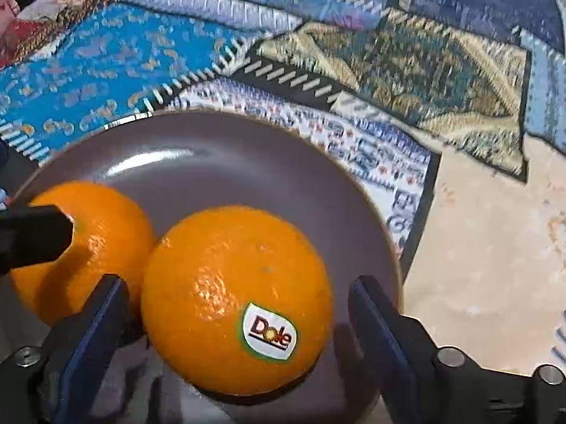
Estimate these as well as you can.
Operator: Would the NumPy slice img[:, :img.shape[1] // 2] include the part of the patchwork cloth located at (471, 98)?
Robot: no
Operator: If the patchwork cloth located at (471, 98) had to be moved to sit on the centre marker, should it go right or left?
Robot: left
